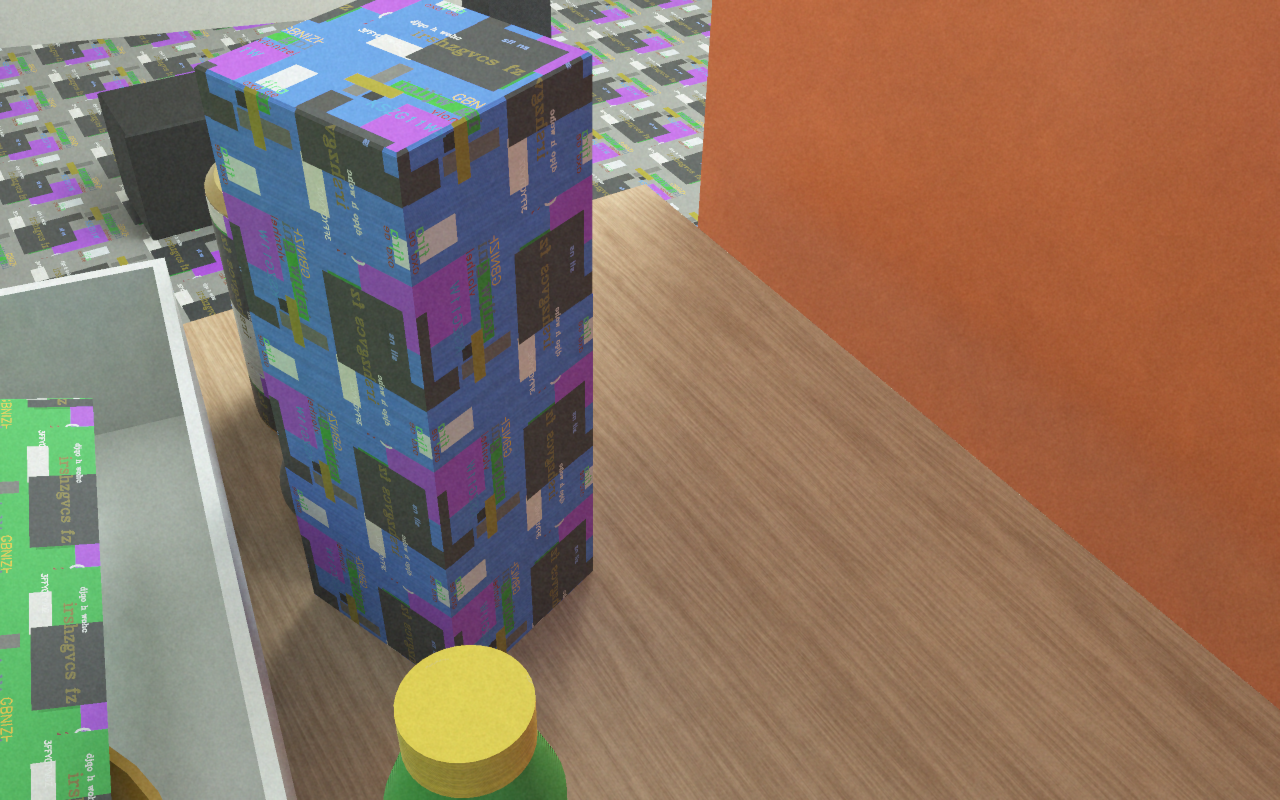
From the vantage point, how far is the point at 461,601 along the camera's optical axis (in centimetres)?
37.1

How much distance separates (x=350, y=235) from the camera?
295 mm

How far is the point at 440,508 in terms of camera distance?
341 millimetres

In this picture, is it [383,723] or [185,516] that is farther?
[185,516]

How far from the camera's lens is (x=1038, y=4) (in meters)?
0.45

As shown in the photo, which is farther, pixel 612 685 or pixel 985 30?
pixel 985 30

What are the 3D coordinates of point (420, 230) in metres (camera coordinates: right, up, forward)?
(-0.052, 0.040, 0.285)

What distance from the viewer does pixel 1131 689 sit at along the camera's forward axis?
406 millimetres

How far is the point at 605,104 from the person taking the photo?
267.0 cm

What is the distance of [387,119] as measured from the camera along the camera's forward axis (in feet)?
0.92

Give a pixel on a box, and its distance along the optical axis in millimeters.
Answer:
(421, 307), 297 millimeters

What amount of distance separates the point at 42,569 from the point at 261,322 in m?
0.10

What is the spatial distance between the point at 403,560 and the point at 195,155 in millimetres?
1991

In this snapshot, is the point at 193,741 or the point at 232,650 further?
the point at 232,650

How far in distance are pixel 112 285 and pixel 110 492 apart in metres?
0.08

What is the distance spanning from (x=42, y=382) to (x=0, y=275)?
189.7 centimetres

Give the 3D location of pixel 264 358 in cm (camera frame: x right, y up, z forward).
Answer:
(-11.1, 1.2, 35.7)

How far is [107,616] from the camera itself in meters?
0.41
